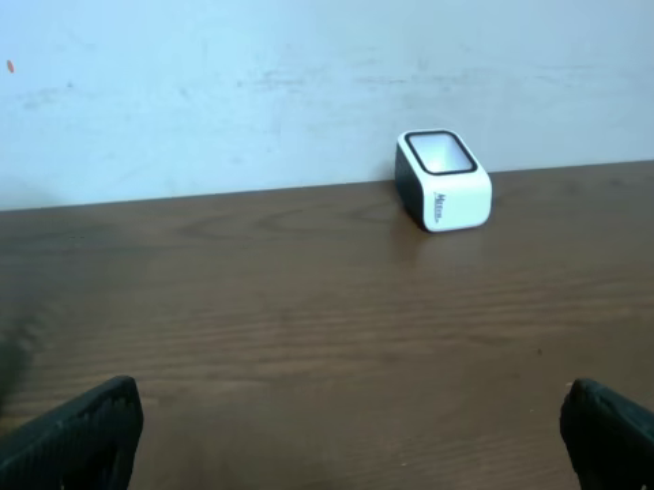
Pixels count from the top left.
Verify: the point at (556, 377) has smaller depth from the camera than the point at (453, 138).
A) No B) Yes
B
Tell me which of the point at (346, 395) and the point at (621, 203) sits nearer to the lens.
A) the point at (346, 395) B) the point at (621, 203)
A
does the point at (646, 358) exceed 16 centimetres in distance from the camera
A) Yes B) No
A
